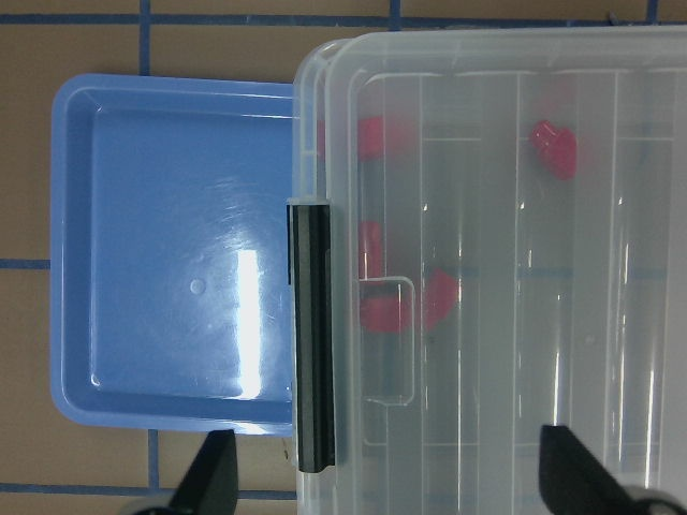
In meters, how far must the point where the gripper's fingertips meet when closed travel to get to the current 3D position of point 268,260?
0.341

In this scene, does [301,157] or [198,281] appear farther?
[198,281]

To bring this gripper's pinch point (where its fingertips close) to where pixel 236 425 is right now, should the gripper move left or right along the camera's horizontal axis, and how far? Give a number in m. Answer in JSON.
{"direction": "left", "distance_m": 0.117}

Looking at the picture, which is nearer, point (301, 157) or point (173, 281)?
point (301, 157)

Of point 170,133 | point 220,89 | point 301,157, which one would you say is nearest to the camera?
point 301,157

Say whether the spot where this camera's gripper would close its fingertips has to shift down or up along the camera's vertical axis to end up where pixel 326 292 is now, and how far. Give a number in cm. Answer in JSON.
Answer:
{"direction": "up", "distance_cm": 3.7}

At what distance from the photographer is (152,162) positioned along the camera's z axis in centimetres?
47.9

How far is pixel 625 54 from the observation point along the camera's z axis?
0.980 ft

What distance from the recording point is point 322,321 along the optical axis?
31.1 centimetres

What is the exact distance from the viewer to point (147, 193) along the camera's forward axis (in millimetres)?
481

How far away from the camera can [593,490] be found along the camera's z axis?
0.369ft

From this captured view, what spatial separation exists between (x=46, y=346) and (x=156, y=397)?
0.122 m

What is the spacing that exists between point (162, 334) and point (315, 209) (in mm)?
270

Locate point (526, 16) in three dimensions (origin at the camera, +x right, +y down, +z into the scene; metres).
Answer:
(0.170, -0.230, 0.469)

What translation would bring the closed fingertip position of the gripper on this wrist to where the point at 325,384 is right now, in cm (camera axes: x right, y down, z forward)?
(-2.5, 2.2, 15.5)

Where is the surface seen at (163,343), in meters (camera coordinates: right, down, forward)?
(-0.181, 0.084, 0.494)

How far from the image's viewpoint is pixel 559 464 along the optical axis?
0.130m

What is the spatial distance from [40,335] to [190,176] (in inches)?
8.71

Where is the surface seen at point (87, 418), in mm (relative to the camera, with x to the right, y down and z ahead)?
(-248, 153, 476)

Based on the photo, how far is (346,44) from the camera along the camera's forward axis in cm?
30.4

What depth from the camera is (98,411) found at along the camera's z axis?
1.563ft

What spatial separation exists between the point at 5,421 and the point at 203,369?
21.3cm

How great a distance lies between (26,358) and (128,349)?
10.6cm

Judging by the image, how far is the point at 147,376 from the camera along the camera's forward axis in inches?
19.56

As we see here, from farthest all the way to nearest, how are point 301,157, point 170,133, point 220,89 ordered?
point 170,133 > point 220,89 > point 301,157

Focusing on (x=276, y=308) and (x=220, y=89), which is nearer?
(x=220, y=89)

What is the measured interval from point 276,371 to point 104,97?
0.305 m
